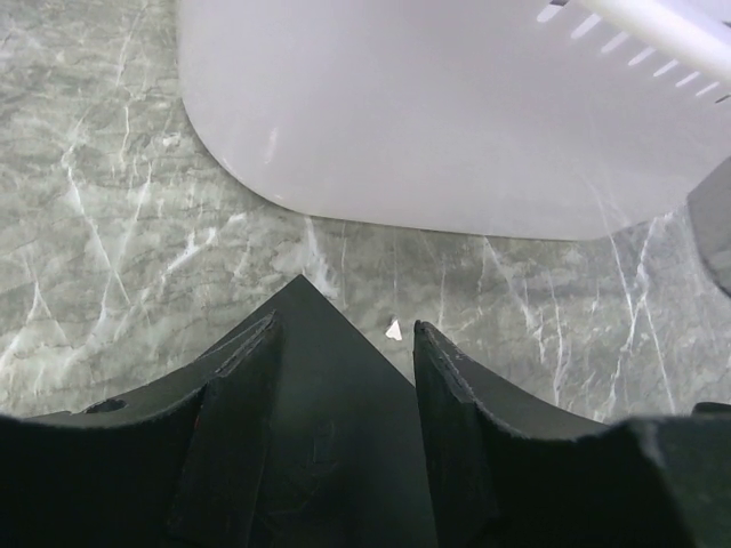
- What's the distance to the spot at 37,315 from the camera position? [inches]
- around 5.7 in
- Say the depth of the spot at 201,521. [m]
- around 0.082 m
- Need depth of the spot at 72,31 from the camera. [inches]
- around 7.5 in
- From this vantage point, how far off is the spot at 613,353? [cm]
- around 28.0 cm
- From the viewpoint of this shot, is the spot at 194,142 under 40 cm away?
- yes
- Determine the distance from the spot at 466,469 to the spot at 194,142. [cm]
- around 17.8 cm
